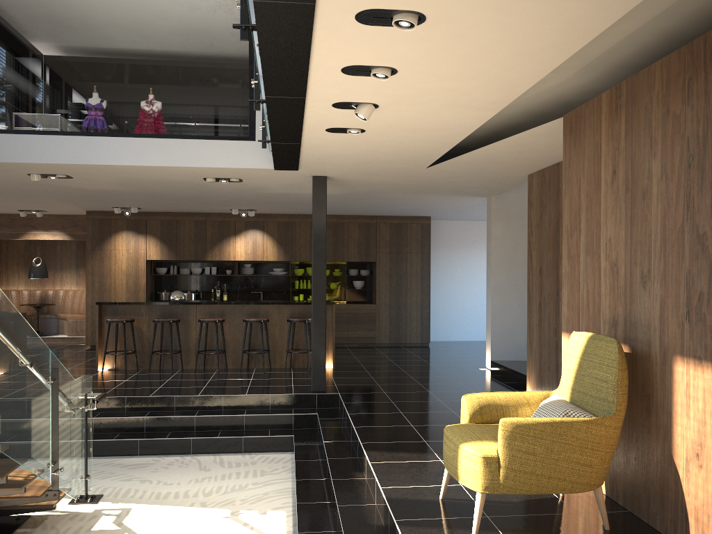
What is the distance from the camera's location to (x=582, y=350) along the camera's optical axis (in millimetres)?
3851

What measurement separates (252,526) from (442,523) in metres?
1.93

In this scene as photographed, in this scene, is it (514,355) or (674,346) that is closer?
(674,346)

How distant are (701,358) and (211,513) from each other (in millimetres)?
3913

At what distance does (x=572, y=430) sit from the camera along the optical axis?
3369 millimetres

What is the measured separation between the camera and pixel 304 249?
1255 centimetres

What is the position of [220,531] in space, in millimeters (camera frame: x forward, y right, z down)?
(4793, -1057, 1991)

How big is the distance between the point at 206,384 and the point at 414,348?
5219mm

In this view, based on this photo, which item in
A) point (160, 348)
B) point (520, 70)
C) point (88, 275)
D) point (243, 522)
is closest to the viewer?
point (520, 70)

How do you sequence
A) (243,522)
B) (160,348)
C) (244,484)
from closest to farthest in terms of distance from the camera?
(243,522) → (244,484) → (160,348)

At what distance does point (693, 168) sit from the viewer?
3.22 metres

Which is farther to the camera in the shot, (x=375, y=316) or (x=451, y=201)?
(x=375, y=316)

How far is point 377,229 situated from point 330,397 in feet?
18.9

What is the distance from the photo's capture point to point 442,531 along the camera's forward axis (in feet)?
11.5

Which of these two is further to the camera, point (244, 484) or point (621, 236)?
point (244, 484)

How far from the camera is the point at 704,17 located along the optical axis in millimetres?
3706

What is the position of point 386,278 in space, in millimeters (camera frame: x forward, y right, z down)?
(12734, 639, 62)

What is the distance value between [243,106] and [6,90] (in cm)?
1054

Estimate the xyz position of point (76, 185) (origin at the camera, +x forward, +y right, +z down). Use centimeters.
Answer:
(870, -394, -126)

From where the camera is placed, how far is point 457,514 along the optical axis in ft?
12.3

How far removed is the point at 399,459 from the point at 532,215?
12.4 feet

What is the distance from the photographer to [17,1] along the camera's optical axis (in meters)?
27.2

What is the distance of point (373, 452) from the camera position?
5039mm
